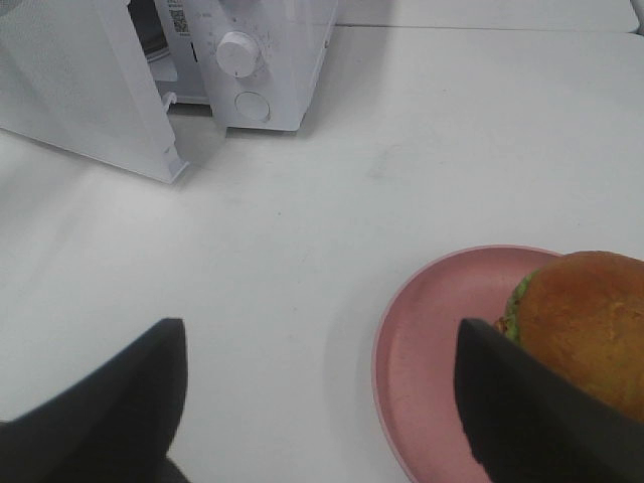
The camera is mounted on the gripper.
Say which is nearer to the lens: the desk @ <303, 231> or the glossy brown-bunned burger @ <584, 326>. glossy brown-bunned burger
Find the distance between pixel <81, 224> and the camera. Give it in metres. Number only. 0.477
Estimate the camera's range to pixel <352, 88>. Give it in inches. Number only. 23.5
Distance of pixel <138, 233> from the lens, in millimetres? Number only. 465
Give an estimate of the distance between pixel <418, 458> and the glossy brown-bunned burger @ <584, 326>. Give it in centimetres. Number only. 12.9
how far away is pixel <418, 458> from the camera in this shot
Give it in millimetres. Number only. 313
